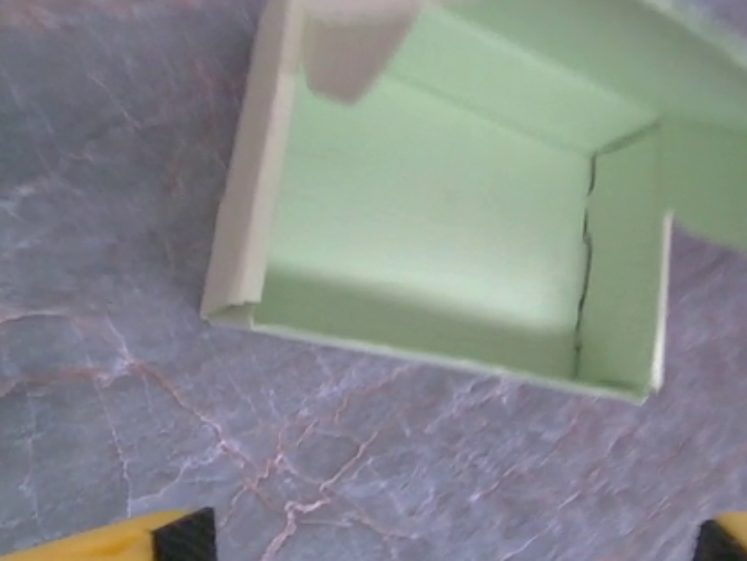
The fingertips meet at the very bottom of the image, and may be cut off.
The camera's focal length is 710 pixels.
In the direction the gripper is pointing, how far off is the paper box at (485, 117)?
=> 20.6 centimetres.
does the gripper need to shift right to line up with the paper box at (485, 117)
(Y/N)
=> Y.
